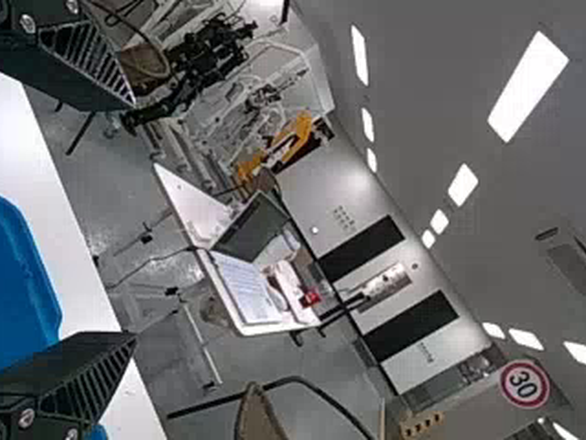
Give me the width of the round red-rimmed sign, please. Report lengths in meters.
0.47 m.
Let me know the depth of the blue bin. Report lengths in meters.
0.31 m.
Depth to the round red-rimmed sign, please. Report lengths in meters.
4.07 m.
